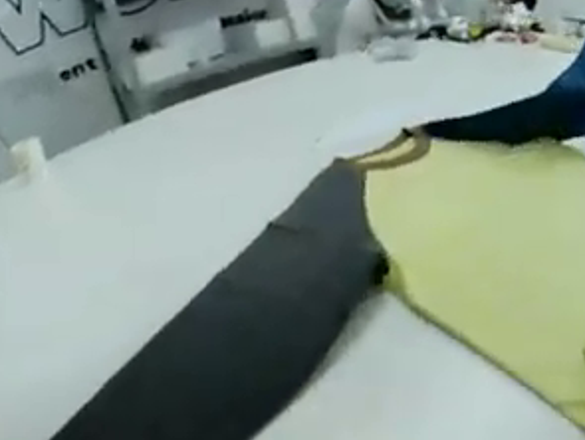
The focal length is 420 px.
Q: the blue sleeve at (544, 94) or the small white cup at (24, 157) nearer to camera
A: That would be the blue sleeve.
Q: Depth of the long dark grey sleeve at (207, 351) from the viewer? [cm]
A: About 25.6 cm.
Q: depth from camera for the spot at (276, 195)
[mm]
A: Estimated at 442 mm.
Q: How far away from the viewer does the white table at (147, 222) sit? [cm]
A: Close to 43.9 cm.
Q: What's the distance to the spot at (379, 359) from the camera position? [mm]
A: It's roughly 231 mm from the lens.
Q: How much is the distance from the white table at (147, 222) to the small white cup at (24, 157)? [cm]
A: Straight line: 47.1 cm.
